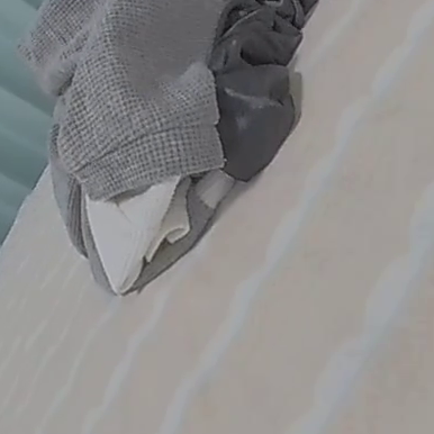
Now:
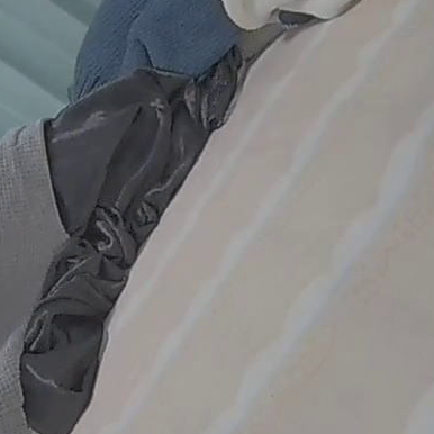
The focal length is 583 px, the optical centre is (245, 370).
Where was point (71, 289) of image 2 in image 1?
[248, 33]
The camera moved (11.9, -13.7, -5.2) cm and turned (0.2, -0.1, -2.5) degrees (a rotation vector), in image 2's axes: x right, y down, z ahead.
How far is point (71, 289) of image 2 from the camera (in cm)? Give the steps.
Match in image 1: (248, 33)
Lens distortion: too large to triangulate
Estimated depth ≈ 34.9 cm
